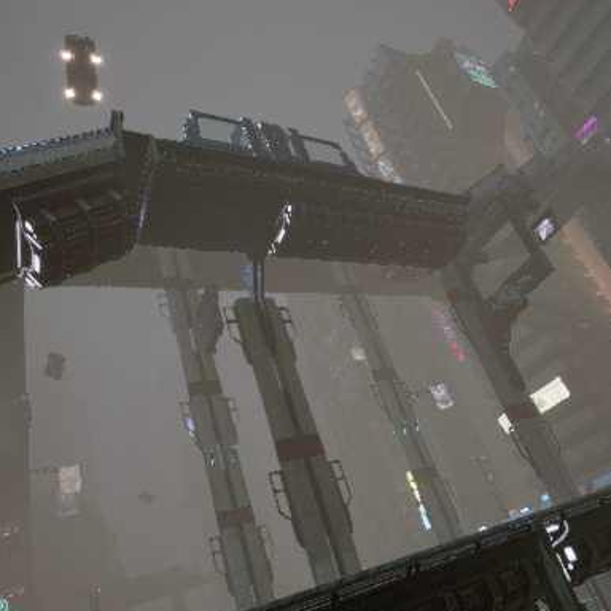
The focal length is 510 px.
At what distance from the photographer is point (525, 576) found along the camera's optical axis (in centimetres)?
1126

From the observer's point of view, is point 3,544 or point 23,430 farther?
point 3,544

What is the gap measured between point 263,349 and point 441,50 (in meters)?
67.9

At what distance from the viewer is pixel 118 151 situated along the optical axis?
835 inches

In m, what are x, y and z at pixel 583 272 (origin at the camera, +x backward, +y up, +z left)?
(-67.52, 4.34, -38.43)

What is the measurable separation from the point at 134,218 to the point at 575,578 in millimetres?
19904

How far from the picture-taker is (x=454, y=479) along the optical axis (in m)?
71.1

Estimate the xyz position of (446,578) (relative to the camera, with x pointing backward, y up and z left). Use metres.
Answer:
(-10.29, -6.01, -3.12)

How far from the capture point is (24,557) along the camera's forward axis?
258 ft

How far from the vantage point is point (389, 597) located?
31.3 feet

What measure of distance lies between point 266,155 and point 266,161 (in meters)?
1.15

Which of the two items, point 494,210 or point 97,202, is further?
point 494,210

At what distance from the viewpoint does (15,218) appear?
19746 mm

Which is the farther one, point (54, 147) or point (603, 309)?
point (603, 309)

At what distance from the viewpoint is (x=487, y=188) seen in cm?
3412

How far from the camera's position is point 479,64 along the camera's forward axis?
78583 mm

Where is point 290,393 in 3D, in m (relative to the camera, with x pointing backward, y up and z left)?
(-24.44, -4.36, 0.61)

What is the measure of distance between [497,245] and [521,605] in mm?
46510

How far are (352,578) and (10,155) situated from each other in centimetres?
1837

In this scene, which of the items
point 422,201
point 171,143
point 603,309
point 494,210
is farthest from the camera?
point 603,309

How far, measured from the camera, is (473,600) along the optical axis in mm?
10389

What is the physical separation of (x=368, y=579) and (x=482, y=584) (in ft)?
11.2

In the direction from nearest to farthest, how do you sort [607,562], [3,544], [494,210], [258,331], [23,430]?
1. [607,562]
2. [258,331]
3. [494,210]
4. [23,430]
5. [3,544]
